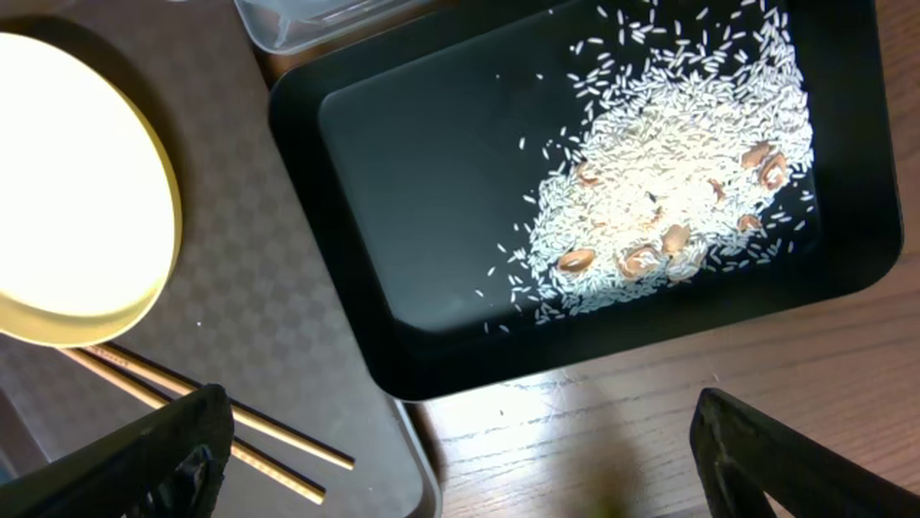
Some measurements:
the black tray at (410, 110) less than 11 centimetres from the end effector fingertips
Yes or no?
no

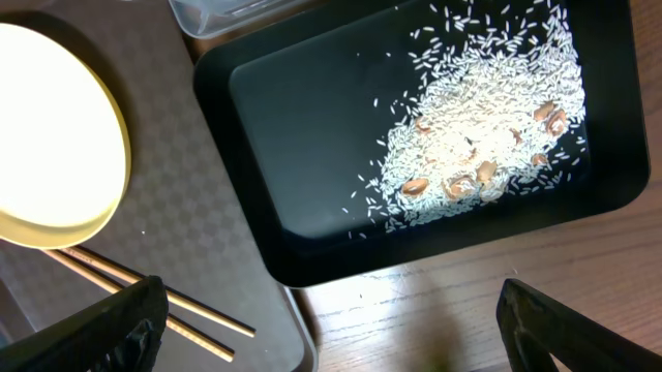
the black tray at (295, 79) less than 9 centimetres from the end effector fingertips
Yes or no?
no

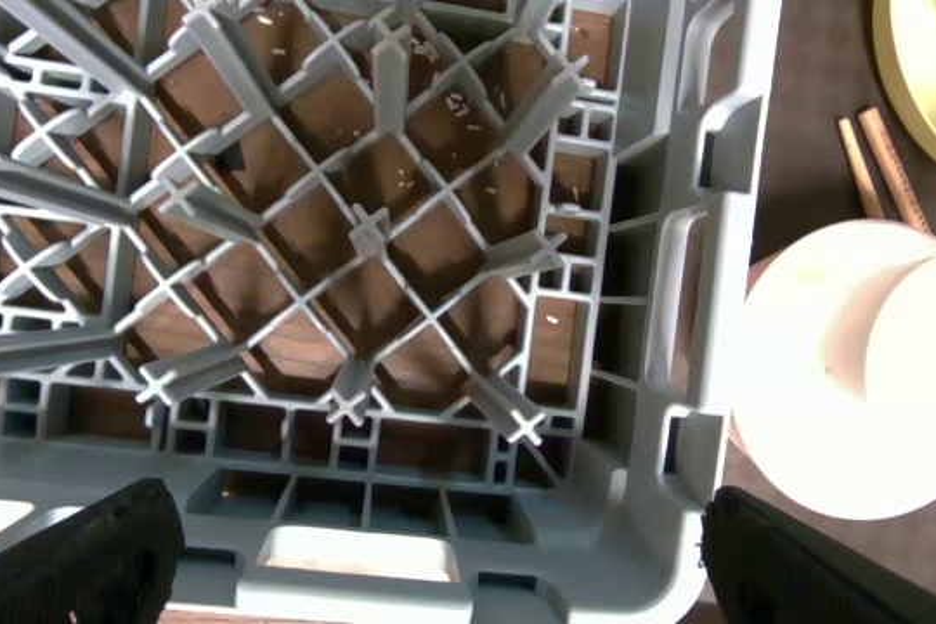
the stick at (871, 200) less than 43 centimetres from the end effector fingertips
Yes or no?
yes

